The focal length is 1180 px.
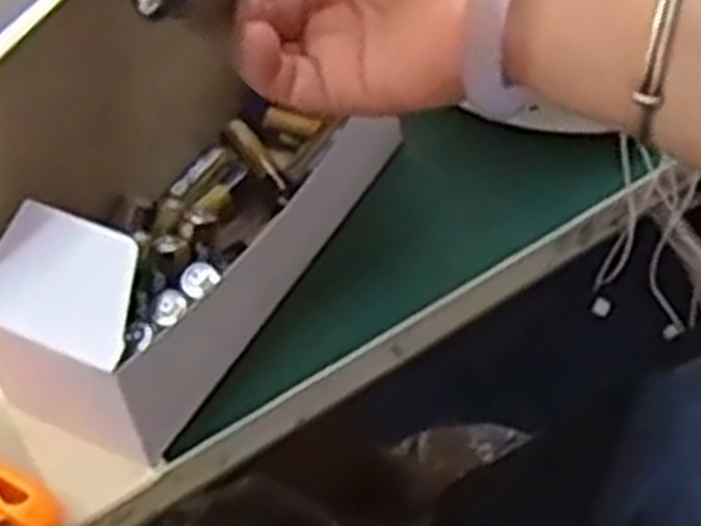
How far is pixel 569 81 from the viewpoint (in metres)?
0.340

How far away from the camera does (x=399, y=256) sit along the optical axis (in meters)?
0.464

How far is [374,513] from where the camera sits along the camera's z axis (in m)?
0.867

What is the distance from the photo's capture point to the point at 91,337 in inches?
13.84

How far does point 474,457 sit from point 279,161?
46.6 centimetres

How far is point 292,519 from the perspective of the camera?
32.51 inches

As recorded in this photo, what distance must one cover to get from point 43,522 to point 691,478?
0.237 metres

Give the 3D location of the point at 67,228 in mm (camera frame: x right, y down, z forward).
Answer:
(-87, -11, 366)

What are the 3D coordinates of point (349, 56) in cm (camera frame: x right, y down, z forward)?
(0.0, -6.6, 37.8)

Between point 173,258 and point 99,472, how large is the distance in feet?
0.241

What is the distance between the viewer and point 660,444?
0.456 meters

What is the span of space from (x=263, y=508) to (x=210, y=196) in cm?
41.9

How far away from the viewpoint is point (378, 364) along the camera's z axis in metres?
0.418

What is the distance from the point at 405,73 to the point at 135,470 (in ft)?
0.502

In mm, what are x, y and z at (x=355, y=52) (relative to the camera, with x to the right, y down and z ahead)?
(2, -67, 378)

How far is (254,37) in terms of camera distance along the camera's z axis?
0.370 m

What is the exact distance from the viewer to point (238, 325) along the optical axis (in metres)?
0.419
